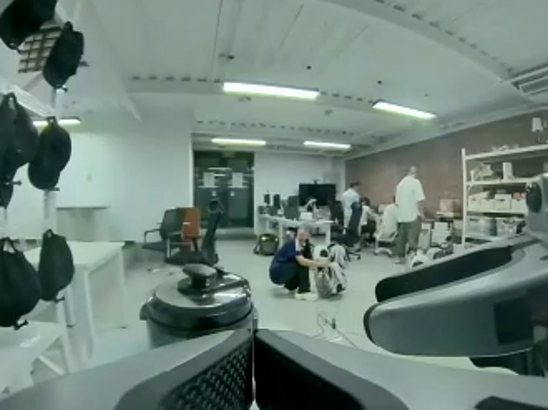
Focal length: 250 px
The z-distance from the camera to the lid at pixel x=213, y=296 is 54.5 centimetres.
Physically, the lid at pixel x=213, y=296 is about 22.2 centimetres in length.
